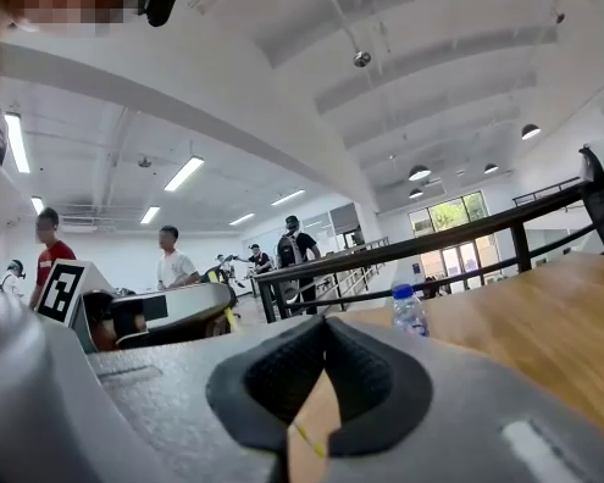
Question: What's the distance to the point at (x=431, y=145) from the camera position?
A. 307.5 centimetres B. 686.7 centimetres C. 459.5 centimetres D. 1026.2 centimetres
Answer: C

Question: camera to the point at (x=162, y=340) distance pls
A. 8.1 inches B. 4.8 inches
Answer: B

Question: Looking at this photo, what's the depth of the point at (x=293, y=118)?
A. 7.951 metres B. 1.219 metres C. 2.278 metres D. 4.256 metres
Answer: C

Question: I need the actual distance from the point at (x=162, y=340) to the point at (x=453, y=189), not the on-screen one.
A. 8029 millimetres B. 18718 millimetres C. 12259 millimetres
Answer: A

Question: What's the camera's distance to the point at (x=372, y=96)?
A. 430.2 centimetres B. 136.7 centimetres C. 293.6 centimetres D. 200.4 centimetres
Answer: C

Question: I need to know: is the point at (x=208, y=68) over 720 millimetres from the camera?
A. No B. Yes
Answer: B

